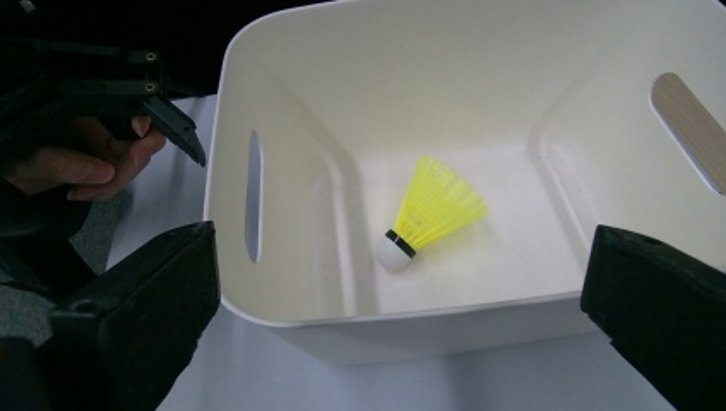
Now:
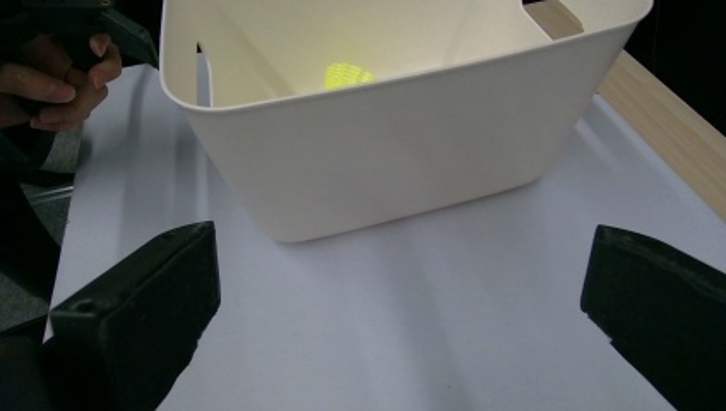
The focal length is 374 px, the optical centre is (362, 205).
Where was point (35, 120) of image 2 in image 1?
[71, 194]
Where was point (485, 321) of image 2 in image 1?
out of view
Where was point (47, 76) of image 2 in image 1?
[87, 157]
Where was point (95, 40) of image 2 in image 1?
[136, 120]
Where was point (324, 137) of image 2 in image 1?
[401, 332]
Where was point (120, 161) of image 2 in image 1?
[160, 221]
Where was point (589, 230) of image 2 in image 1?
hidden
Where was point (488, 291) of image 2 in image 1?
out of view
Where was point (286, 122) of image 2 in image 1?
[358, 329]
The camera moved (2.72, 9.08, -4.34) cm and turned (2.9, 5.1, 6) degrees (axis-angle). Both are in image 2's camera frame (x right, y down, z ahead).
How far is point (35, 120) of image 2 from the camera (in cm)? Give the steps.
Same point in image 1: (71, 194)
Lens distortion: small
Corrected for the turn = (71, 194) rotated by (-2.9, -5.1, -6) degrees = (14, 248)
Disparity in y = 248 - 120 = 128 px
Pixels from centre = 248 - 205 = 43 px
Depth = (focal length × move down - pixels from centre × move ahead) / disparity = (374 × 9.08 - 43 × (-4.34)) / 128 = (3395.92 - (-186.62)) / 128 = 3582.54 / 128 = 28.0 cm
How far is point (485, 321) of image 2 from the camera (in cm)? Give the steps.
Same point in image 1: out of view, so can't triangulate
Estimated depth ≈ 25.1 cm
